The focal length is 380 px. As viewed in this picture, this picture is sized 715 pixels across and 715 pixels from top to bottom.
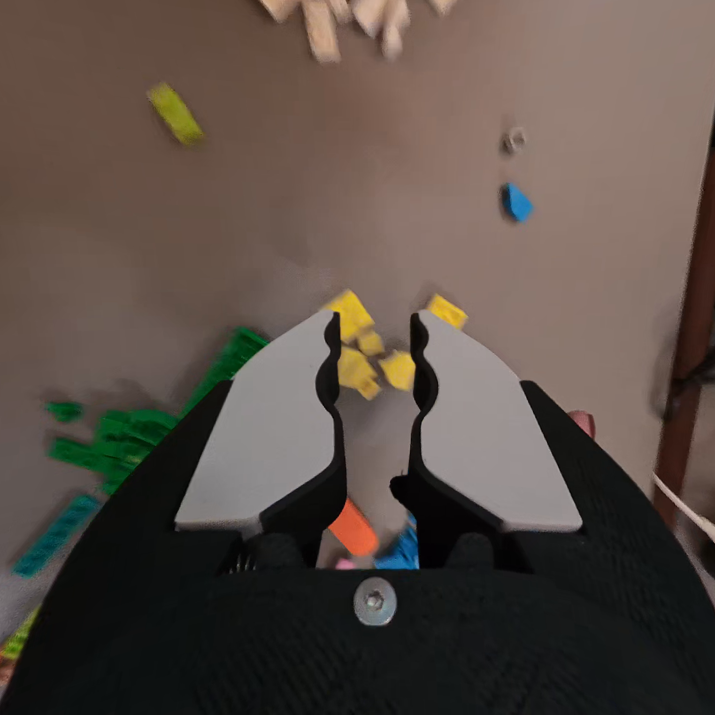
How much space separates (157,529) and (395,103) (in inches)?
6.02

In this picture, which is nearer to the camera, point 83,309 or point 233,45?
point 233,45

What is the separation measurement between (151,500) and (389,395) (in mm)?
121

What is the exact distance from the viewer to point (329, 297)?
0.529 ft

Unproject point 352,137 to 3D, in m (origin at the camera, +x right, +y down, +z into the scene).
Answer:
(-0.001, -0.086, 0.141)

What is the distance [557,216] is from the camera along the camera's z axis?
0.16 meters

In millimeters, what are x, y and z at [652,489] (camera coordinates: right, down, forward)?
(173, 76, 215)

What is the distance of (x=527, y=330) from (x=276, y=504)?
149 millimetres

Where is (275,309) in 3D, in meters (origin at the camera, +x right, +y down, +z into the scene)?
(-0.034, -0.021, 0.160)

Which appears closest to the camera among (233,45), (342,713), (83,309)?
(342,713)

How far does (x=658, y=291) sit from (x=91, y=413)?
26.5cm

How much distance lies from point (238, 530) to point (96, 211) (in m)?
0.14

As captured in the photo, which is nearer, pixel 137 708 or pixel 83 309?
pixel 137 708

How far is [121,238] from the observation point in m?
0.14

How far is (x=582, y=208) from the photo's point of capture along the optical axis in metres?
0.16

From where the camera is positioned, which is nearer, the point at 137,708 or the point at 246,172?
the point at 137,708

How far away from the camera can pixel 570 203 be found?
0.518 ft

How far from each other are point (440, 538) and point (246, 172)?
0.14 meters

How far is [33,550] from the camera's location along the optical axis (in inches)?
7.11

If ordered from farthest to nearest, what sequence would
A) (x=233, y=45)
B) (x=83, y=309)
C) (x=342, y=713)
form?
(x=83, y=309) → (x=233, y=45) → (x=342, y=713)

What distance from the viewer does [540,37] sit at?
5.34 inches

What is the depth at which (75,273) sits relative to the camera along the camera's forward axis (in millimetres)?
148

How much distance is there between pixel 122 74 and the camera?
0.421 feet
